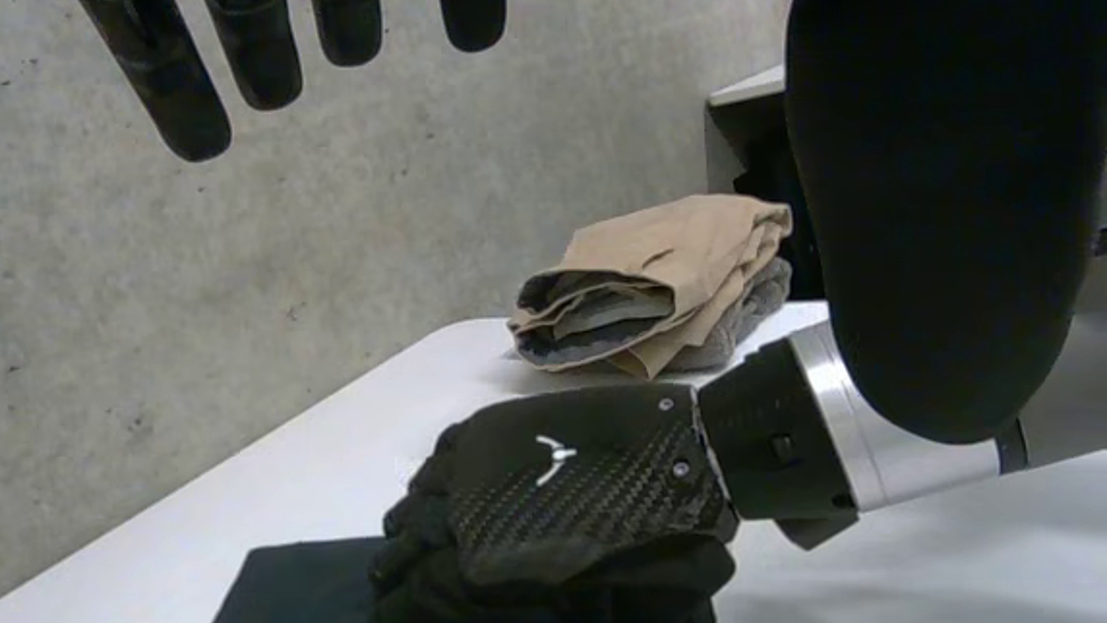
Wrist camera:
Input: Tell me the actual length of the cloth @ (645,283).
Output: 24.0 cm
